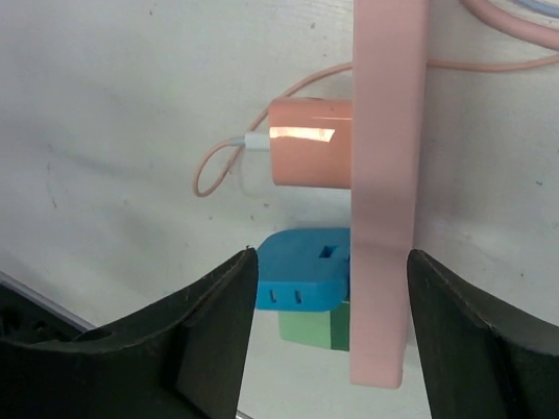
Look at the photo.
In an upside-down mirrored copy of this picture, flipped only top to bottom, which half holds the strip at x=388, y=111: left or right?

right

To list the blue plug at x=302, y=266 after the strip at x=388, y=111 when naming things across the image from one edge to the other, which edge, left or right, do you begin at?

right

In top-left-origin pixel coordinates, would checking whether the y of the green plug at x=312, y=327 exceeds the y of the charger at x=307, y=145 return true?

yes

If the image is revealed gradually from the bottom up, which of the charger at x=307, y=145 or the green plug at x=312, y=327 appears last?

the charger

